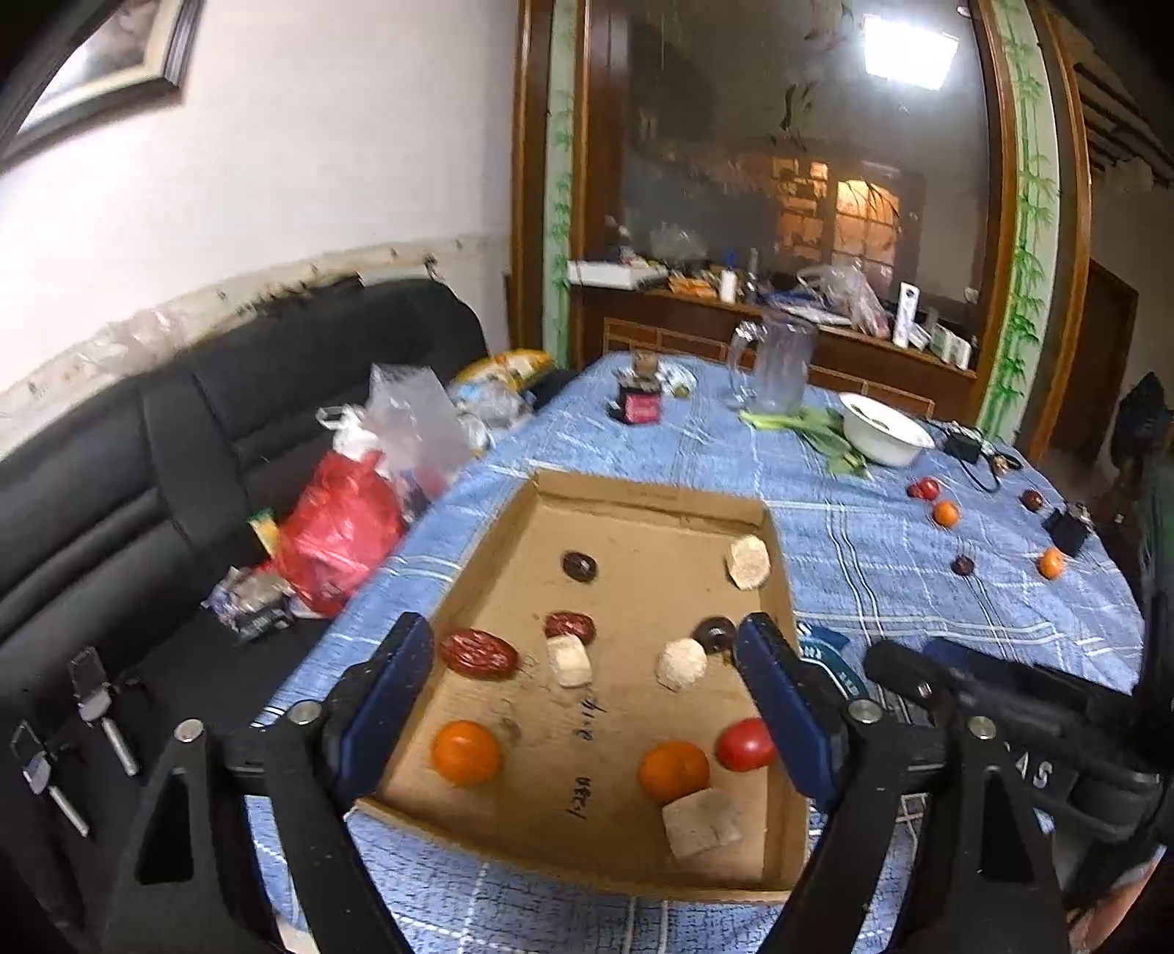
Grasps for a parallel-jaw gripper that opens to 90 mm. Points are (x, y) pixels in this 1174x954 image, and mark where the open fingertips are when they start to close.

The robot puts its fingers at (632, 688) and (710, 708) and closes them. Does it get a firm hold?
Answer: No

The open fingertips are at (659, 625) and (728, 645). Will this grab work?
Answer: No

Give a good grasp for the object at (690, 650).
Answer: [[642, 660], [716, 685]]

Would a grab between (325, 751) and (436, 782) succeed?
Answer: No

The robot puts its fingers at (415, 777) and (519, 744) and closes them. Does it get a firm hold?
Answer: Yes

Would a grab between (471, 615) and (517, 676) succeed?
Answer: No

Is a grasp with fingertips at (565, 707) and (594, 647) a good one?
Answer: Yes

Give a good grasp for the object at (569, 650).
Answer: [[534, 683], [599, 662]]

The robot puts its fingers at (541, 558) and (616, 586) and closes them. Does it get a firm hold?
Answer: Yes

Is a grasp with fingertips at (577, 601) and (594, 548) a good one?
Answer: Yes

